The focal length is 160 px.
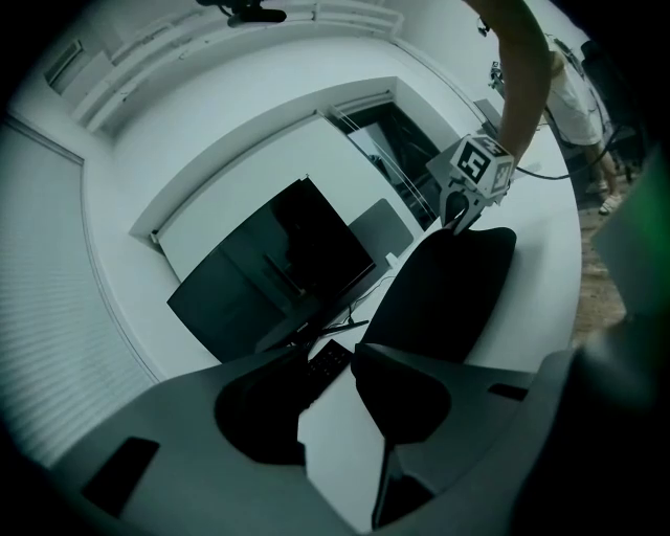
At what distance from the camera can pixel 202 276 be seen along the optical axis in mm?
401

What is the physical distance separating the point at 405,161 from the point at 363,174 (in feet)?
2.248

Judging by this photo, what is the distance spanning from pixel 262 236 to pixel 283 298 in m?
0.198

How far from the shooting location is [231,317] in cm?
43.2

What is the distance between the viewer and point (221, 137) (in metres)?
0.556

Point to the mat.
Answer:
(440, 293)

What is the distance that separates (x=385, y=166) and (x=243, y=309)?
1.250 m

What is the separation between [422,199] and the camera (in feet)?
3.405

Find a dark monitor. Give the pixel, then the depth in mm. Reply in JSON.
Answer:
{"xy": [272, 271], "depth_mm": 449}

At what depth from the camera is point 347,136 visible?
824 mm

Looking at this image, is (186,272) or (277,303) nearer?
(277,303)

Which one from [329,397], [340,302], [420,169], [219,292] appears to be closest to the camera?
[329,397]

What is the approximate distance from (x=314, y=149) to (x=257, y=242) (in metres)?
0.722

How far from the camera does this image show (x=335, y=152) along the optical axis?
80.7cm

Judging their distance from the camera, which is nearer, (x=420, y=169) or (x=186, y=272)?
(x=186, y=272)

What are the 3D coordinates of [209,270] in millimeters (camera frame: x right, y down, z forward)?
(-372, 7, 405)

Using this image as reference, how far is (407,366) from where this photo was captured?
0.184ft

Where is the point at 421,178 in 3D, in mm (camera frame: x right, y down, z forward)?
(756, -773, 1140)

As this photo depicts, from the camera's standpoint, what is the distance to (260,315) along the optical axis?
451 mm
